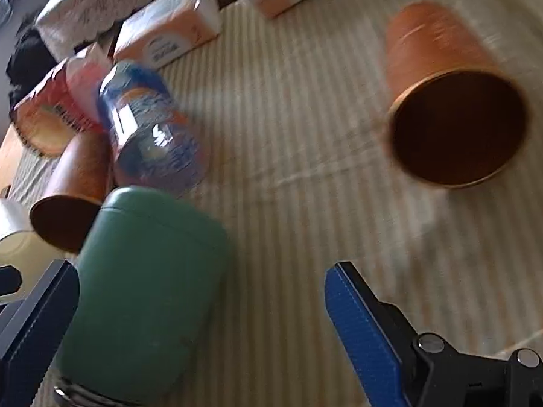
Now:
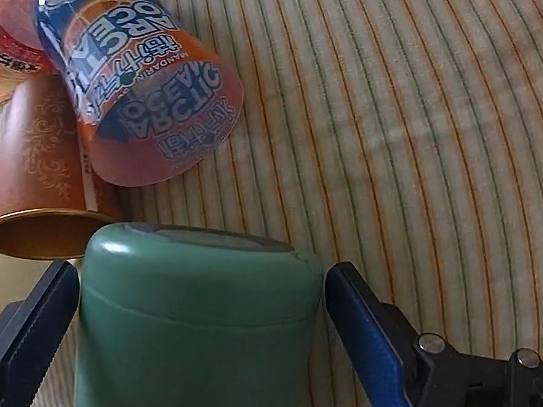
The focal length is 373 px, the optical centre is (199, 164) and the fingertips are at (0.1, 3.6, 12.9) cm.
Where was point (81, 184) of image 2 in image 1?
[104, 192]
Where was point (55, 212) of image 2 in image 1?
[87, 199]
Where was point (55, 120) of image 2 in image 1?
[96, 156]
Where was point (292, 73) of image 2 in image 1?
[241, 147]
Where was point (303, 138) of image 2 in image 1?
[240, 183]
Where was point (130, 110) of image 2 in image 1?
[143, 163]
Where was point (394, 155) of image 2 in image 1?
[289, 188]
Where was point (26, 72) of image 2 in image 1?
[80, 131]
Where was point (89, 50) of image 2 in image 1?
[126, 113]
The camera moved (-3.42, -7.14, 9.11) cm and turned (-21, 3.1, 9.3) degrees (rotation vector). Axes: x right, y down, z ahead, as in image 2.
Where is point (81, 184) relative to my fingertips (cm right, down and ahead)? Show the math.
In image 1: (104, 192)
Lens distortion: small
Without the rotation = (104, 192) rotated by (21, -3.1, -9.3) degrees = (73, 70)
Disparity in y = 70 - 184 = -114 px
Pixels from centre = 70 - 164 = -94 px
Depth = (focal length * move down - pixels from centre * move ahead) / disparity = (373 * (-7.14) - (-94) * 9.11) / (-114) = (-2663.22 - (-856.34)) / (-114) = -1806.88 / (-114) = 15.8 cm
Right of the camera: about -5.2 cm
Down from the camera: about 0.9 cm
From the fingertips = (right, down, depth) - fingertips = (-5.2, 0.9, 15.8) - (0.1, 3.6, 12.9) = (-5.3, -2.7, 2.9) cm
Between the fingers? no
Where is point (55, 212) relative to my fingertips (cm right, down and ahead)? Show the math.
In image 1: (87, 199)
Lens distortion: small
Without the rotation = (87, 199) rotated by (21, -3.1, -9.3) degrees = (57, 80)
Disparity in y = 80 - 212 = -132 px
Pixels from centre = 80 - 164 = -84 px
Depth = (focal length * move down - pixels from centre * move ahead) / disparity = (373 * (-7.14) - (-84) * 9.11) / (-132) = (-2663.22 - (-765.24)) / (-132) = -1897.98 / (-132) = 14.4 cm
Right of the camera: about -5.9 cm
Down from the camera: about 2.0 cm
From the fingertips = (right, down, depth) - fingertips = (-5.9, 2.0, 14.4) - (0.1, 3.6, 12.9) = (-6.0, -1.6, 1.5) cm
Between the fingers? no
